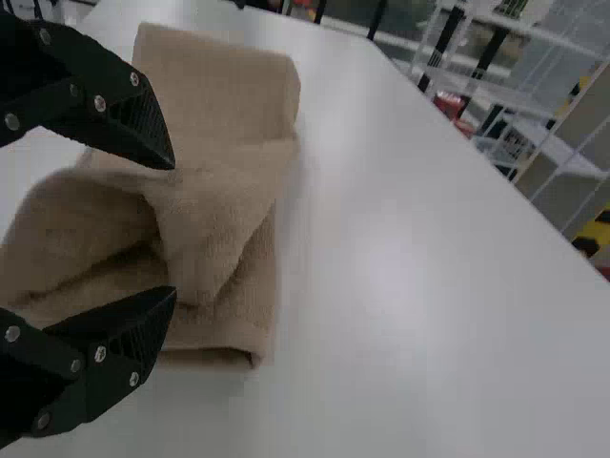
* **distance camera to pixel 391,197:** 0.408 meters
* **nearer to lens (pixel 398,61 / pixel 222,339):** Pixel 222,339
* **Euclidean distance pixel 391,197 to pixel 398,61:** 4.715 meters
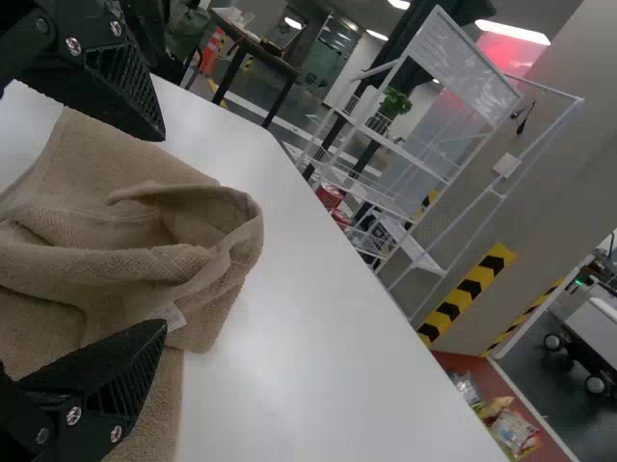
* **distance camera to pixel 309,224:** 0.681 meters
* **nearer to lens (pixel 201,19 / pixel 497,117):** Pixel 497,117
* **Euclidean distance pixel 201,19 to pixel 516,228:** 2.264 meters
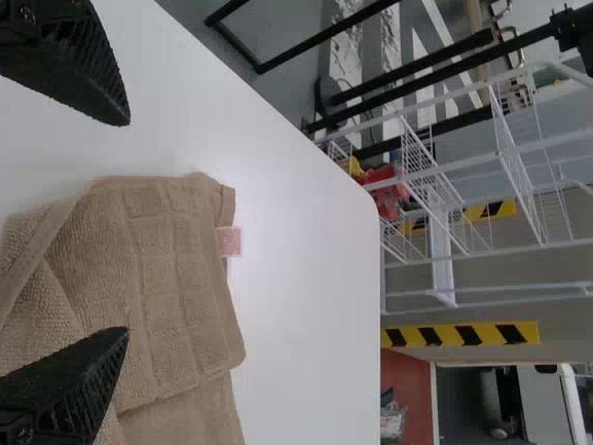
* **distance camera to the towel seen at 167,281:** 0.302 meters
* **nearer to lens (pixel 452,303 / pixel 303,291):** Pixel 303,291
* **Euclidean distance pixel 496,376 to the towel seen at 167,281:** 4.240 meters
